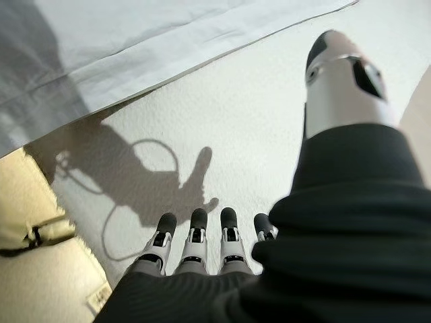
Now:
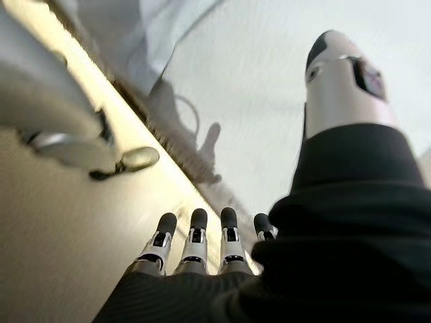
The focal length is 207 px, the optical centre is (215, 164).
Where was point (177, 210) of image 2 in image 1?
[92, 305]
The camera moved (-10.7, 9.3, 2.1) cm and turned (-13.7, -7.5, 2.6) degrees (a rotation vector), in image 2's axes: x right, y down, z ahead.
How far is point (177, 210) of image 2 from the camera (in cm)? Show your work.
In image 1: (92, 305)
Lens distortion: small
Without the rotation = (92, 305) rotated by (13.7, 7.5, -2.6) degrees = (142, 240)
Disparity in x = 142 - 177 = -35 px
Pixels from centre = 142 - 215 = -73 px
Depth = (focal length * move right - pixels from centre * move ahead) / disparity = (207 * (-10.7) - (-73) * 2.1) / (-35) = (-2214.9 - (-153.3)) / (-35) = -2061.6 / (-35) = 58.9 cm
